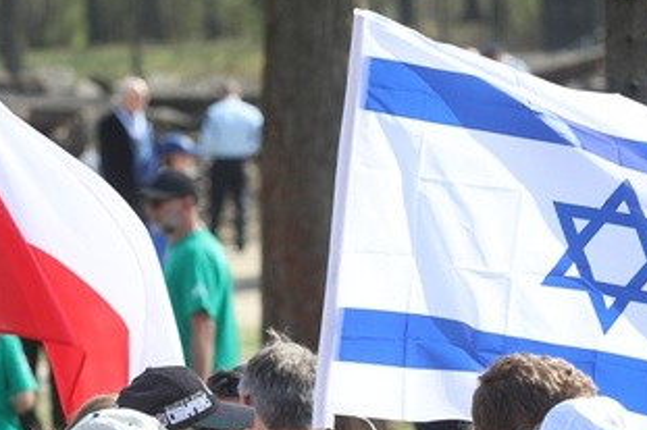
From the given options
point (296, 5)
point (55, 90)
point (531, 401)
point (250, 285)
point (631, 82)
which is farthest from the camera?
point (55, 90)

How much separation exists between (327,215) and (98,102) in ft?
126

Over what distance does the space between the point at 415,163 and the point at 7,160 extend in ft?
8.80

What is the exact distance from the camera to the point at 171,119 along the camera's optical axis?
213 feet

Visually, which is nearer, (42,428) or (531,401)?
(531,401)

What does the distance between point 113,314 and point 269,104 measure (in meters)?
12.9

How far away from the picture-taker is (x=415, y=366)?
40.5 feet

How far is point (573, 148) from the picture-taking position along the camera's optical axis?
12.8 m

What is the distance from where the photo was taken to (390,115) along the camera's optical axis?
12508 millimetres

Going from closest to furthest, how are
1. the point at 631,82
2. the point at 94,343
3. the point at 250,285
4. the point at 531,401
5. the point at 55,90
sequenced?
the point at 531,401 < the point at 94,343 < the point at 631,82 < the point at 250,285 < the point at 55,90

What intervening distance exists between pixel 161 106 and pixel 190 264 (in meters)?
45.0

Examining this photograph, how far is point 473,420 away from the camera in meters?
11.7

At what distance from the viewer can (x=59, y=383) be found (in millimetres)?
14839

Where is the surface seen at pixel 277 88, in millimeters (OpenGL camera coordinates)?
(-270, 748, -27424)

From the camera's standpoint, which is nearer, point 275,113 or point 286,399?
point 286,399

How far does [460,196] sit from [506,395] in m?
1.21

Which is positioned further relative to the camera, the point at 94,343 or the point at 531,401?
the point at 94,343

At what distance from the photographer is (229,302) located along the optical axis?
22.8 m

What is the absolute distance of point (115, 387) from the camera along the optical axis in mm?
14719

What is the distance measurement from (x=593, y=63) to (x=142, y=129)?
111 feet

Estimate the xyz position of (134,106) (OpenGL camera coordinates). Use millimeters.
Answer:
(-1565, 895, -38442)

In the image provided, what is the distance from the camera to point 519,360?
11688 millimetres

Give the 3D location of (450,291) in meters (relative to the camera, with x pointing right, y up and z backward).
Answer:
(0.34, -0.21, -12.48)
